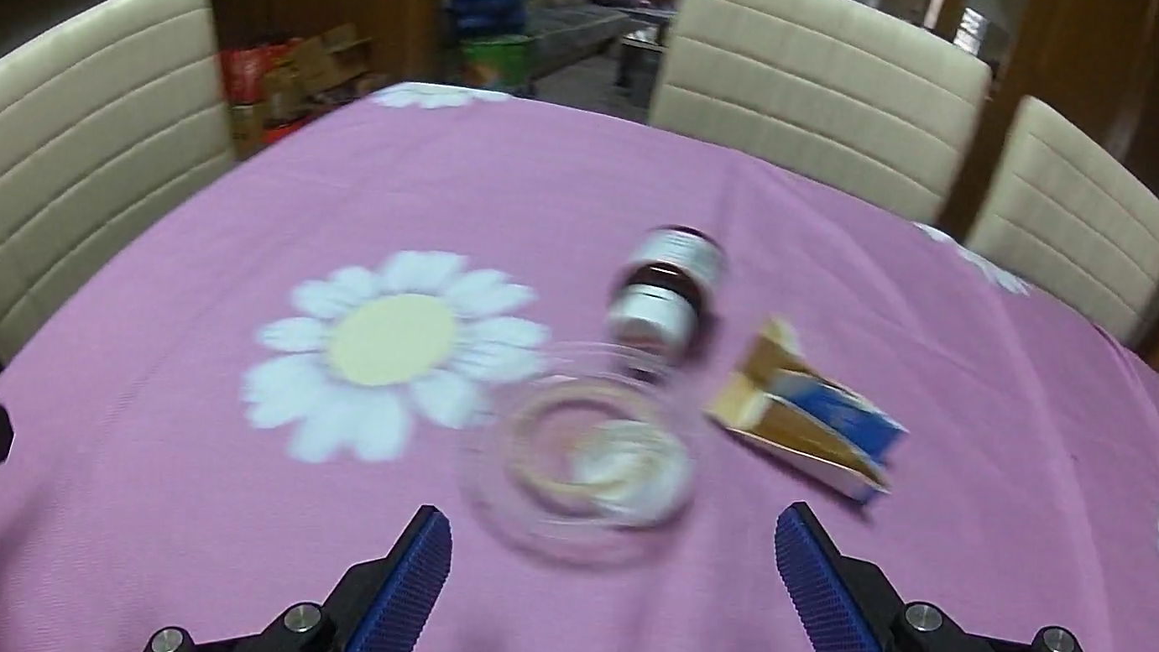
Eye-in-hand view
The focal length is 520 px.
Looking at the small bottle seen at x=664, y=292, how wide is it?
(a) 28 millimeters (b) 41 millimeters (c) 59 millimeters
(b)
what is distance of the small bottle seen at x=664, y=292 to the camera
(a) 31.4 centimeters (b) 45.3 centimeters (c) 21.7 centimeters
(c)
